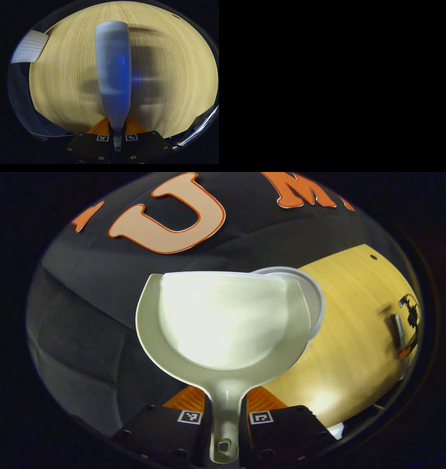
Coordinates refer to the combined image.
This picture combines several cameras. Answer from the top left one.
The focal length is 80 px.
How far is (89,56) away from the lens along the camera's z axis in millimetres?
130

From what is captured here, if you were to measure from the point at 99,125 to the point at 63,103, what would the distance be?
144 millimetres

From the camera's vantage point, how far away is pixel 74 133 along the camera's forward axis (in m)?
0.21

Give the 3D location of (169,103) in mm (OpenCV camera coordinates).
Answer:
(126, 51, 107)

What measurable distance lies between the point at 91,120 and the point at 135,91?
0.14m

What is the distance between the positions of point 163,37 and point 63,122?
0.43m

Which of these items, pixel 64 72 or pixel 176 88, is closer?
pixel 176 88

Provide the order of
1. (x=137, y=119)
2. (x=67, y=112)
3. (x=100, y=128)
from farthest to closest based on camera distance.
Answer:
(x=67, y=112)
(x=137, y=119)
(x=100, y=128)

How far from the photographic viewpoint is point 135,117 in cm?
12.9

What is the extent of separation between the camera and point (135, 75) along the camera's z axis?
114 millimetres

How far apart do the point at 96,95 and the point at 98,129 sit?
7.7cm

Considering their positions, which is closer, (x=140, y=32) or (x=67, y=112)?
(x=140, y=32)

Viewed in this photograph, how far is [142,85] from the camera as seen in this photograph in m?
0.12

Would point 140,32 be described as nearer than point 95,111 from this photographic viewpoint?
Yes

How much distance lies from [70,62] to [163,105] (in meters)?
0.22

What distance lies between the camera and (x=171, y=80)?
0.327ft

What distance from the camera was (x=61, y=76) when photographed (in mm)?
156

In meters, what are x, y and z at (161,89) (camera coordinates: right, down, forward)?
(0.095, 0.015, 0.108)

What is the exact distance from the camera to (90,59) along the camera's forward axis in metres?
0.13

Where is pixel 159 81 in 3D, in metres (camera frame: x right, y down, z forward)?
(0.088, -0.002, 0.106)

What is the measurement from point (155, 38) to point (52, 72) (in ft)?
0.87

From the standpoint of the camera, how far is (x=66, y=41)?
13.7 centimetres

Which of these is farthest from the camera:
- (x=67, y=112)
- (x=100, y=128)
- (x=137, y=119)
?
(x=67, y=112)
